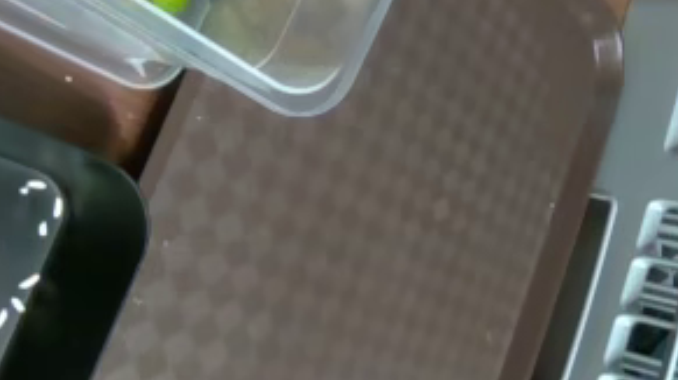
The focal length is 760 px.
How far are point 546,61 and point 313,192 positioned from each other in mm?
200

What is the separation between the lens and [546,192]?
0.489 meters

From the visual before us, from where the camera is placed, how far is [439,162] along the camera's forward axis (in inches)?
16.31

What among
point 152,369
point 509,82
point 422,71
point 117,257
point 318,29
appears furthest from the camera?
point 509,82

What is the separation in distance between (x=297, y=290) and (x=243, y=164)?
0.220 feet

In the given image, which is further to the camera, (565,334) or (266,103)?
(565,334)

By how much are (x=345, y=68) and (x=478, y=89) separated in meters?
0.217

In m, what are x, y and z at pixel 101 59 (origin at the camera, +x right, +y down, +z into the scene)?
(-0.081, -0.046, 0.285)

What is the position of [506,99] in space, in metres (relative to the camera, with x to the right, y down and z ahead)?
(0.101, -0.055, 0.448)

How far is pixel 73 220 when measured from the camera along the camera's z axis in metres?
0.285

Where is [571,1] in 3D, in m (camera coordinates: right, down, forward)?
(0.152, -0.124, 0.479)

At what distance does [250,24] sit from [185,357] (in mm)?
141

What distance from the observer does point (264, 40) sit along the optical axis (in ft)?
0.849

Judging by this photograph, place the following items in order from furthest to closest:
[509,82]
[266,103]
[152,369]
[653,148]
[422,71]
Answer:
[653,148], [509,82], [422,71], [152,369], [266,103]

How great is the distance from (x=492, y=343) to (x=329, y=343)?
0.137 metres

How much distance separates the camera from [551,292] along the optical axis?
0.489 m

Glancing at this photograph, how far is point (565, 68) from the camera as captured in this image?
487 millimetres

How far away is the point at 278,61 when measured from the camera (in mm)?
234

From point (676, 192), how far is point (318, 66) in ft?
1.075

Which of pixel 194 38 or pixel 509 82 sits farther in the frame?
pixel 509 82

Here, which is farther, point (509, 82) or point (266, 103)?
point (509, 82)

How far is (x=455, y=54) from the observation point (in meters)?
0.412

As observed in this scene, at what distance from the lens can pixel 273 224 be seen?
347 millimetres
